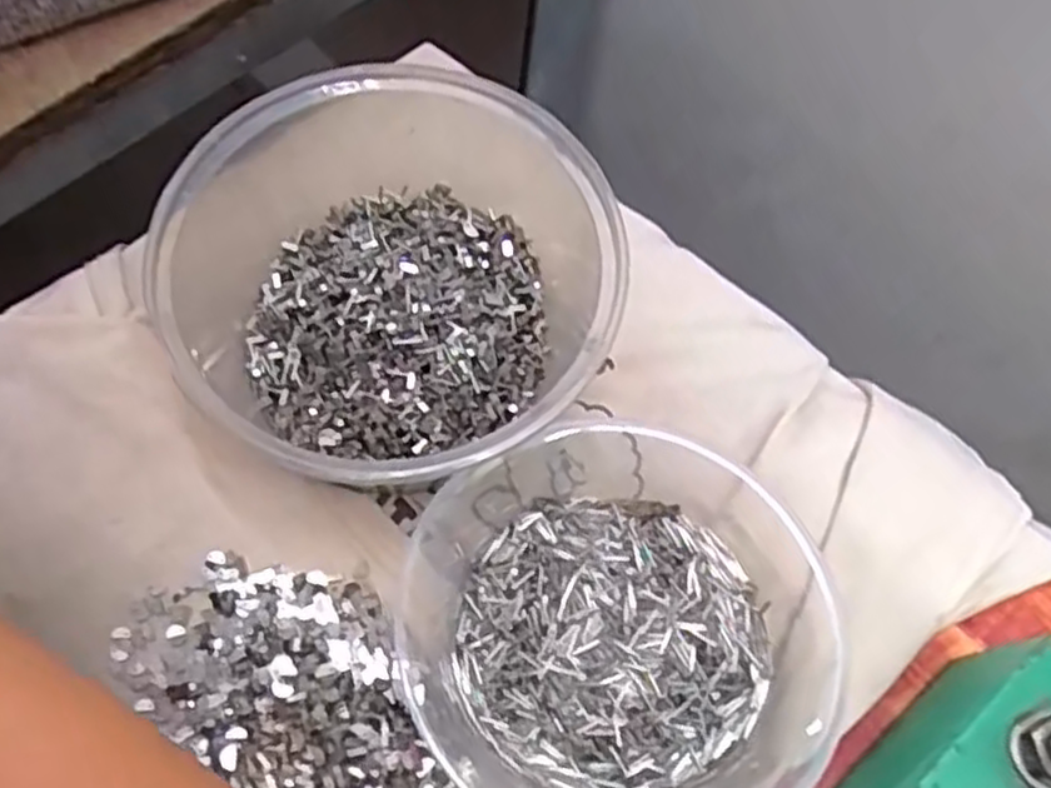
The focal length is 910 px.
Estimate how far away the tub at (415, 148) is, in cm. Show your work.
Opposite edges: (143, 268), (629, 268)
Physical span ≈ 16.3 cm
Span in pixels = 629 − 143 = 486 px
Depth = focal length × physical span / span in pixels = 910 × 16.3 / 486 = 30.5 cm
